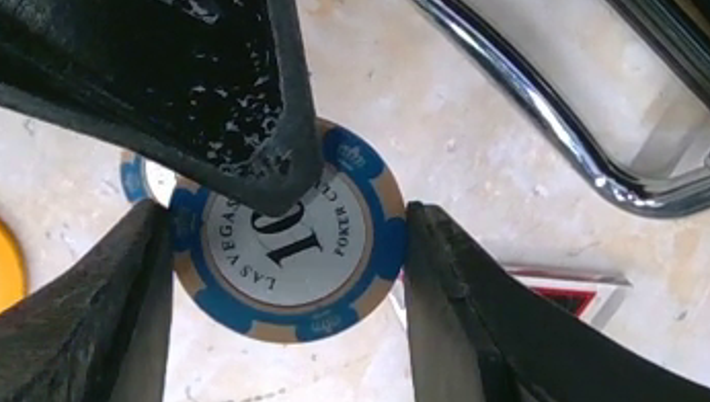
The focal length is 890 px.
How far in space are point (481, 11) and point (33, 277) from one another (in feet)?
0.47

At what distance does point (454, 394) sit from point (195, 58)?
5.7cm

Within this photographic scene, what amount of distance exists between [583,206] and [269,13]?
0.15 metres

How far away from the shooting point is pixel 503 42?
0.23 meters

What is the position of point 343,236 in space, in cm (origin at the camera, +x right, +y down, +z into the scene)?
(-0.2, 0.6, 14.7)

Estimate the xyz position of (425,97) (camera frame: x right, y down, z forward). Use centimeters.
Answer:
(1.9, -2.9, 24.1)

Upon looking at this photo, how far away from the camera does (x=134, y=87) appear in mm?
122

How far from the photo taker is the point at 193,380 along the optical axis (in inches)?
10.04

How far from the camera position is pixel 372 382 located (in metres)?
0.26

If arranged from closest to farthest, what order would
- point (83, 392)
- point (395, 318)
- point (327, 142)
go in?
1. point (83, 392)
2. point (327, 142)
3. point (395, 318)

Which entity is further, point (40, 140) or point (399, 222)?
point (40, 140)

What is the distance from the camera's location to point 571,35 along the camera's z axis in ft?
0.79

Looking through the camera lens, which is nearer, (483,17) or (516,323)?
(516,323)

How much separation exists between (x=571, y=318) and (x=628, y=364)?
1.3 cm

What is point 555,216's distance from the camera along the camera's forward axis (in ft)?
0.82

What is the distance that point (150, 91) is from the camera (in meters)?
0.12

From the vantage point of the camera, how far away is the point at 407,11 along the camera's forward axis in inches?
9.29

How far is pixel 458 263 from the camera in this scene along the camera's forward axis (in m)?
0.11

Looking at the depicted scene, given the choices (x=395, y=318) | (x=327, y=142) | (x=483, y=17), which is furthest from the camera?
(x=395, y=318)

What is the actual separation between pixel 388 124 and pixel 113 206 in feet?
0.26

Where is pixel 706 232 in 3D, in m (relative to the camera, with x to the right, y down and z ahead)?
(0.098, 0.008, 0.255)

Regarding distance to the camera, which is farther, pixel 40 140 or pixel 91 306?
pixel 40 140

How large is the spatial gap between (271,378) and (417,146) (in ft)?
0.25
